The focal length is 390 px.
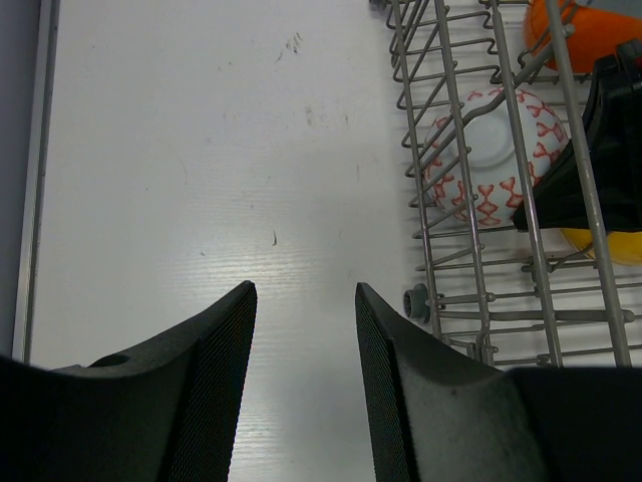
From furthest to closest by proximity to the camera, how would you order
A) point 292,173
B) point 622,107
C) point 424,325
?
1. point 292,173
2. point 424,325
3. point 622,107

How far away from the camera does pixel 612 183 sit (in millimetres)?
244

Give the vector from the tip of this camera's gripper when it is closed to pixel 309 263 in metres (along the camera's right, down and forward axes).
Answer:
(-0.004, 0.001, 0.229)

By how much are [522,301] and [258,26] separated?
1.294ft

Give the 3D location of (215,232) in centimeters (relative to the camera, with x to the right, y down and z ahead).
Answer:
(-10.1, -1.1, 37.9)

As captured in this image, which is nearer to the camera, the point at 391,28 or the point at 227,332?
the point at 227,332

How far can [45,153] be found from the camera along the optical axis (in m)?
0.388

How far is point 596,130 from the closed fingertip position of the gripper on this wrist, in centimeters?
19.7

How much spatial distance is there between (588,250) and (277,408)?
0.301 m

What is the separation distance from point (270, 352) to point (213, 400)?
0.274 metres

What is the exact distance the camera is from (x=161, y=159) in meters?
0.390

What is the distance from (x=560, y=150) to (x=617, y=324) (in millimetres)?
184

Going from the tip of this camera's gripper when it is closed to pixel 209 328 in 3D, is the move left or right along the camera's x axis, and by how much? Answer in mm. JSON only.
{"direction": "left", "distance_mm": 21}

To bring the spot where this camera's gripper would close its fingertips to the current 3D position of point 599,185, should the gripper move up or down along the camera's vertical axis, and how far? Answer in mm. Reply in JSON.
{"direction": "up", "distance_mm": 55}

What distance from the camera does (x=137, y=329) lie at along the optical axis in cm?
35.9

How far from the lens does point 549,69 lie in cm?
40.0

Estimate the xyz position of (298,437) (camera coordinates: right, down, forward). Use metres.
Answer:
(-0.019, 0.173, 0.349)

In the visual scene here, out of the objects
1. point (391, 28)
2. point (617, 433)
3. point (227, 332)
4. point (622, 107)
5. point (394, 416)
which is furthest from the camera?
point (391, 28)

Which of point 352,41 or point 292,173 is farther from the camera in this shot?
point 352,41

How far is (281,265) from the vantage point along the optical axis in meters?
0.377

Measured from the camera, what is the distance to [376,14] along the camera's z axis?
43.3 centimetres

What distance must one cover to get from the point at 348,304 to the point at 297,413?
0.108 meters

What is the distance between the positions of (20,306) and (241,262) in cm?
20.9

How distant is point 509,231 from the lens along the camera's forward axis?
0.387m

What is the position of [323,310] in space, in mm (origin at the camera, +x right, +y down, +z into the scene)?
(4, 63, 371)

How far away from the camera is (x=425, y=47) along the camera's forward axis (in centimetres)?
31.7
